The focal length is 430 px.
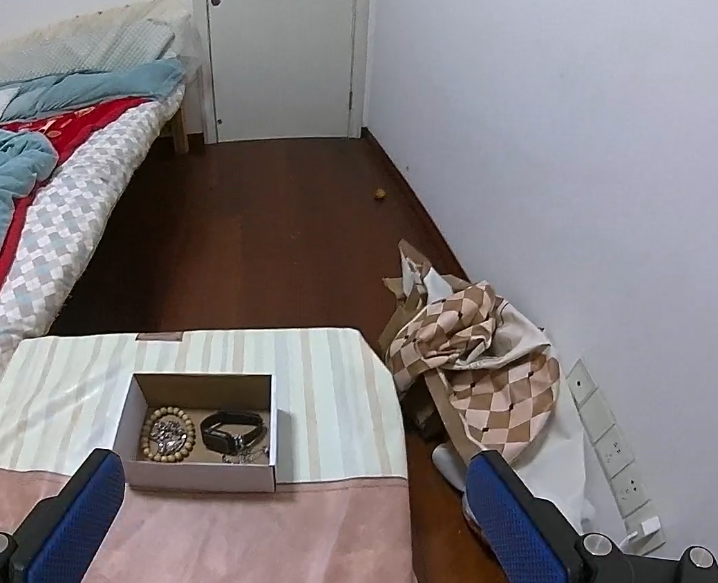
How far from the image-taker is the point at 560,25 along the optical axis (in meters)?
0.73

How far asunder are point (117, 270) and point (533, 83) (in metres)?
1.43

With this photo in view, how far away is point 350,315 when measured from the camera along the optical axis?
130.1 centimetres

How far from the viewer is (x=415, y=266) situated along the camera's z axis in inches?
44.67

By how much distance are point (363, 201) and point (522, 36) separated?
109.1cm

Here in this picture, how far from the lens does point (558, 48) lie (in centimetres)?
75.8

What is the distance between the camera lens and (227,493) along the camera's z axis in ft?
1.36

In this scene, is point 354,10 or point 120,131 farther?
point 354,10

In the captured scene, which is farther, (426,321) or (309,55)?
(309,55)

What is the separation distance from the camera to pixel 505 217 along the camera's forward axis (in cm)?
111.4

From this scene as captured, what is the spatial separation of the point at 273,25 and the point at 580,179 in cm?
184.2

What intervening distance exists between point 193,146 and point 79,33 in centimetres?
97.3

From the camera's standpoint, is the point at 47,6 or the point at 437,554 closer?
the point at 437,554

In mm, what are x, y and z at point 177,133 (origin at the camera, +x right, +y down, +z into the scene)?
(-951, -888, 2067)

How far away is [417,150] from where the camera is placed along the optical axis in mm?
1700

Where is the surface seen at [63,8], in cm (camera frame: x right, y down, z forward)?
(-142.8, -155.5, 145.2)

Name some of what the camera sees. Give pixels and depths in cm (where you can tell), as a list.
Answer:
- small open cardboard box (132, 417): 42.4 cm
- small silver chain (249, 455)
- wooden bead bracelet (168, 434)
- black watch (230, 425): 47.8 cm

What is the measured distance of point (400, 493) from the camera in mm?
444
